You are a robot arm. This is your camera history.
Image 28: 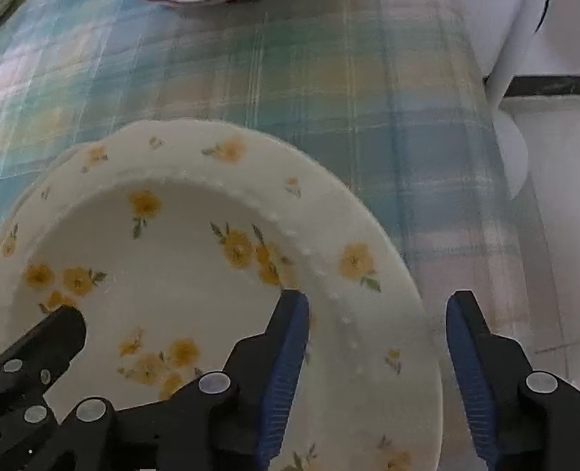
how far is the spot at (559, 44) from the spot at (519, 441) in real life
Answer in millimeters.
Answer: 981 mm
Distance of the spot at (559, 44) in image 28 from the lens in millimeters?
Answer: 726 mm
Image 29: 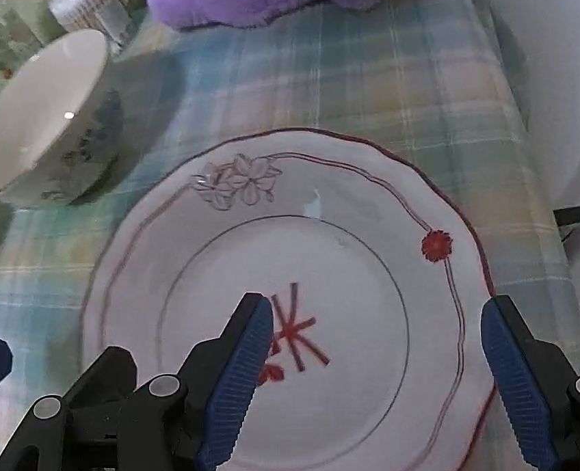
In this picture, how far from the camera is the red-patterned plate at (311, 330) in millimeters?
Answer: 176 mm
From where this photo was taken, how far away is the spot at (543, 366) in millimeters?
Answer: 77 mm
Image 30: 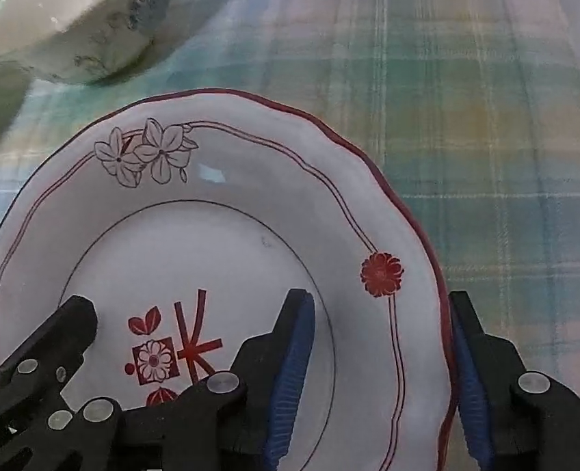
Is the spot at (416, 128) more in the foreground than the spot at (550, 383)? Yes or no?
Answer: no
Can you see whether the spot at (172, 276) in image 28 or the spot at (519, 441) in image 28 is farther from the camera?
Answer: the spot at (172, 276) in image 28
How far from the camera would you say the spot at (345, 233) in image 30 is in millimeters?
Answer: 117 mm
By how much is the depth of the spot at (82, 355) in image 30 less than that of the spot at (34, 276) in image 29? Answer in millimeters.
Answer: 118 mm
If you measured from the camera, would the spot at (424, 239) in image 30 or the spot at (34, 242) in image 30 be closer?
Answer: the spot at (424, 239) in image 30
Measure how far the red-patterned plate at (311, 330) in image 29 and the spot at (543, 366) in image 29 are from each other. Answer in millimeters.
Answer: 109 mm
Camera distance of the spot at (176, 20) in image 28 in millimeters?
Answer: 246 mm
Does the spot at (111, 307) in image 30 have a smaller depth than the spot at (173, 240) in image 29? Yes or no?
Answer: yes
